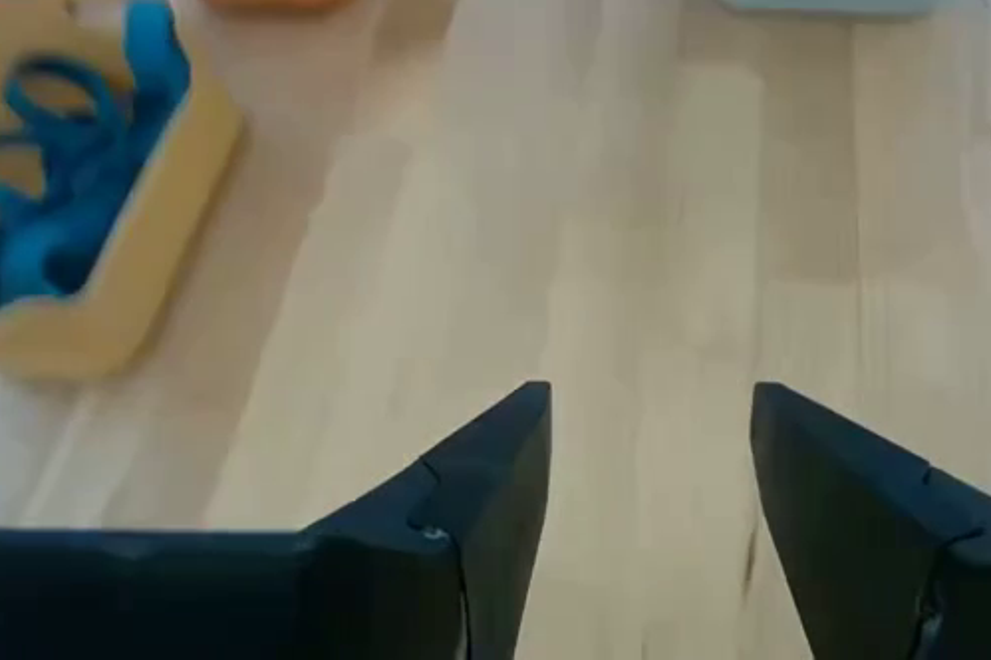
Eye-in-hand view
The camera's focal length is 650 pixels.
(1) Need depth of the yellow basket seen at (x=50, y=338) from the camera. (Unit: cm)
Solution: Around 27.4 cm.
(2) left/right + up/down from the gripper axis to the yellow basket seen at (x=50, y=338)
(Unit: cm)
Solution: Left 24.0 cm; down 5.0 cm.
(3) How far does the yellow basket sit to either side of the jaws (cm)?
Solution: Left 24.0 cm.
